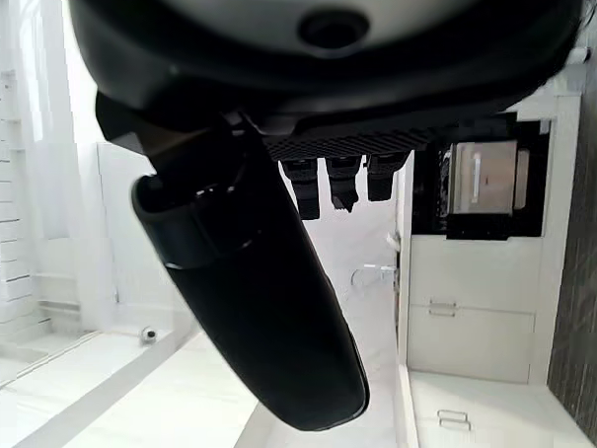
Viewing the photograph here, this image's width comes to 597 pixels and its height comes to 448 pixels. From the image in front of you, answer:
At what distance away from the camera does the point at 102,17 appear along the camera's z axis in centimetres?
4.3

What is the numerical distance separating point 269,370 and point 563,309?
191.1 cm

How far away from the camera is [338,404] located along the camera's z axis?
81 millimetres

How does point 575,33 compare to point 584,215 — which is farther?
point 584,215

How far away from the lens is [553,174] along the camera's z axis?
141.3cm

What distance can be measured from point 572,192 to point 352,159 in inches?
71.02

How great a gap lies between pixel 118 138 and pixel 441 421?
1775mm

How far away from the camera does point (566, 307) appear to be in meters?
1.40

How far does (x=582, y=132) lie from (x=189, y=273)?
1886 millimetres

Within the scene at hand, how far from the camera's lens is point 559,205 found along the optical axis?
1.42m

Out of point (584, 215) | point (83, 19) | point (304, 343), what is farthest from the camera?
point (584, 215)

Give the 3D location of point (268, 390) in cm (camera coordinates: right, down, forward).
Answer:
(-0.7, 4.2, 7.4)

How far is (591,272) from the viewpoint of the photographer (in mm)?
1254

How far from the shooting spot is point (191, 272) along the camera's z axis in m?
0.06

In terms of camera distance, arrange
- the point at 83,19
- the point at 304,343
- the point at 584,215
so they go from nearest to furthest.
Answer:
the point at 83,19 → the point at 304,343 → the point at 584,215

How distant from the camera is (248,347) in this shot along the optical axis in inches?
2.70

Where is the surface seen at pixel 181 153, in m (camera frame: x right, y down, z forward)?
(-0.022, -0.013, 0.057)

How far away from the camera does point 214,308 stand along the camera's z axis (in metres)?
0.06

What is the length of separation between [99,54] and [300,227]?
0.05 metres

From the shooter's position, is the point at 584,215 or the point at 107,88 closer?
the point at 107,88

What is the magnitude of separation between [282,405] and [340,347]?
0.02 meters

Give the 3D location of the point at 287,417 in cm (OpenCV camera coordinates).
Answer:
(-0.3, 5.4, 8.2)

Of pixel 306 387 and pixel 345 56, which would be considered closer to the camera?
pixel 345 56
